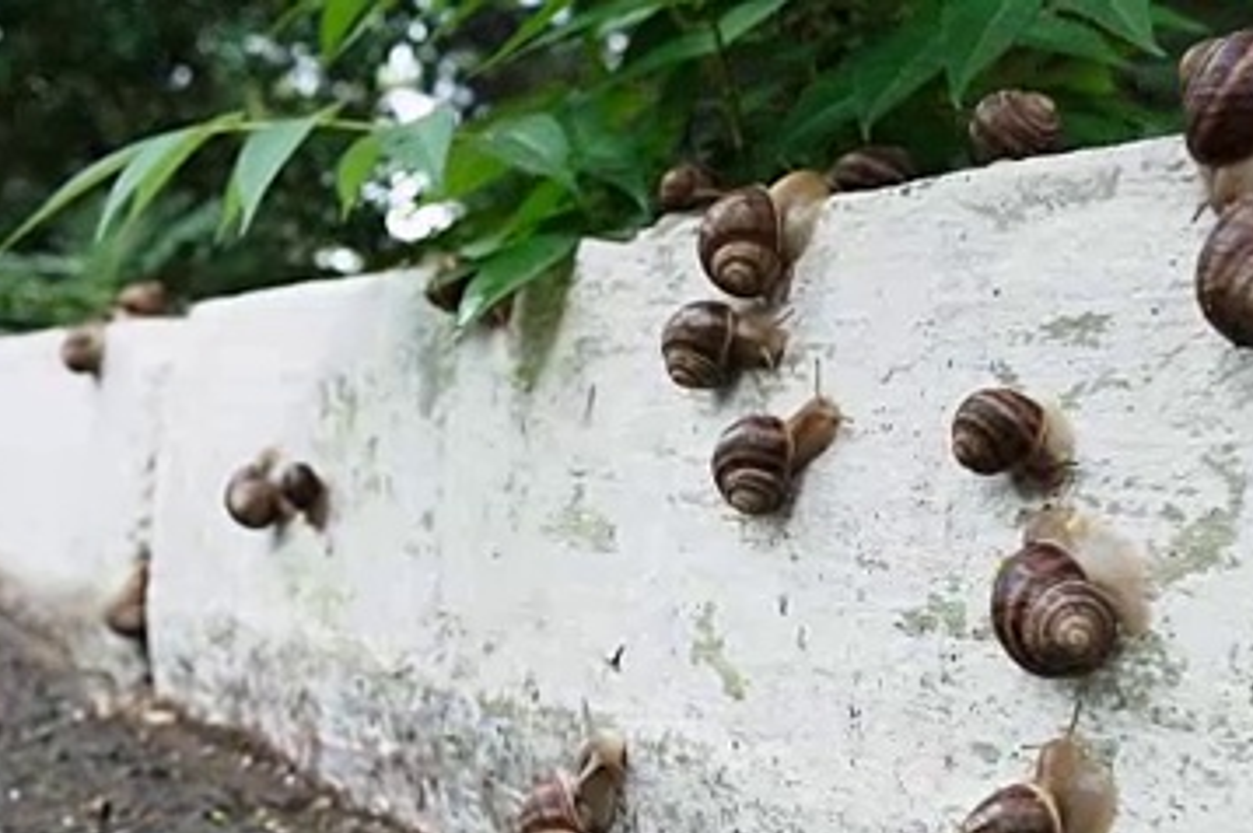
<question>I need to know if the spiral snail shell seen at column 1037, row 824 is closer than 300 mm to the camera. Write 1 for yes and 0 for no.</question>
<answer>0</answer>
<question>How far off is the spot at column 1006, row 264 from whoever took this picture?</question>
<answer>Approx. 485 mm</answer>
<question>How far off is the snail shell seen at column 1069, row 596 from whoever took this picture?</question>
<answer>Approx. 457 mm</answer>
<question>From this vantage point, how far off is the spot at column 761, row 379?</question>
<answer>Approx. 548 mm</answer>
